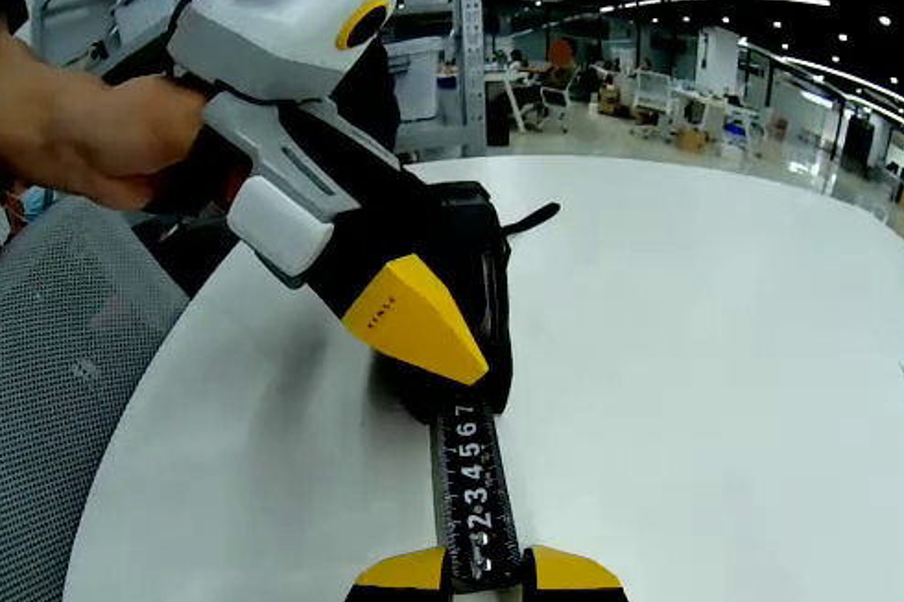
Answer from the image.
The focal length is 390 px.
- estimated width of the black numbered blade (centimeters): 2.3
- the black numbered blade depth from viewpoint (centimeters): 11.9
